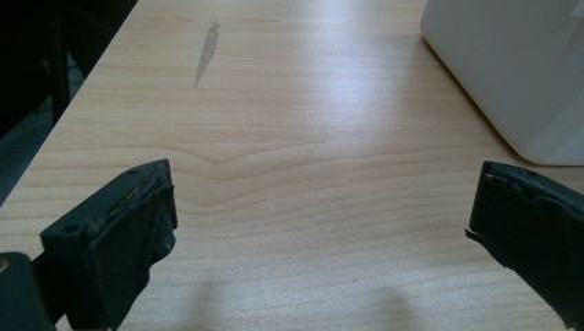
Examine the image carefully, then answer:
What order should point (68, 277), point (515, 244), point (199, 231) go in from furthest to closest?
point (199, 231) > point (515, 244) > point (68, 277)

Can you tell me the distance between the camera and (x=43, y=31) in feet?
3.327

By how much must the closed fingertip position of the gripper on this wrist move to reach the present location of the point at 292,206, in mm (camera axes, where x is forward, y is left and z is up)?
(23, 9, -11)

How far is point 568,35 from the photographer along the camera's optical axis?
0.124 metres

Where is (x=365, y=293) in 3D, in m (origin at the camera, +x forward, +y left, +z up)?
(0.113, -0.028, -0.048)

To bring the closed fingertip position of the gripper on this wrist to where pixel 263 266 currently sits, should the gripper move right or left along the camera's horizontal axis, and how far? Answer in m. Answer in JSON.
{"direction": "left", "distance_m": 0.021}

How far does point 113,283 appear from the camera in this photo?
2.43 inches

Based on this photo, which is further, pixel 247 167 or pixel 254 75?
pixel 254 75

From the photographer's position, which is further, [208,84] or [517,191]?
[208,84]

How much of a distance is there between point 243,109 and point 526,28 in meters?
0.151

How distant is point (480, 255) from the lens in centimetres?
12.5

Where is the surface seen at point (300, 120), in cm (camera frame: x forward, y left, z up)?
(17.5, -0.5, 2.6)

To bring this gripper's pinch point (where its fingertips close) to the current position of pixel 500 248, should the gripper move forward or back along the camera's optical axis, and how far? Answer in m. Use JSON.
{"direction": "back", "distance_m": 0.033}

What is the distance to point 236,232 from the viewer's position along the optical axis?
12.6 cm

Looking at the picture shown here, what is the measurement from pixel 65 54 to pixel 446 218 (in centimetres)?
135.6

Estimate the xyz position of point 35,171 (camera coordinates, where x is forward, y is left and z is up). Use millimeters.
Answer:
(141, 122, -3)

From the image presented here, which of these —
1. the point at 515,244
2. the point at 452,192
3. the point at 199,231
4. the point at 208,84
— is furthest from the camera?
the point at 208,84

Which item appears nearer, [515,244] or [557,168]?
[515,244]

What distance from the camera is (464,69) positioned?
0.631 feet

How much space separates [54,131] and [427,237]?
0.638ft

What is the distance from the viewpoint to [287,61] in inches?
8.53

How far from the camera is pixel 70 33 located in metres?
1.089

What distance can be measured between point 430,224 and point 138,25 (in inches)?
10.08

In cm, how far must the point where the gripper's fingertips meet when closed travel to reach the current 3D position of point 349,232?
3.0

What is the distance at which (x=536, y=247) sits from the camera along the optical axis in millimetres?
70

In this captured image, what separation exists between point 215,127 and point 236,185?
0.043 metres

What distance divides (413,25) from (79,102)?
26.8cm
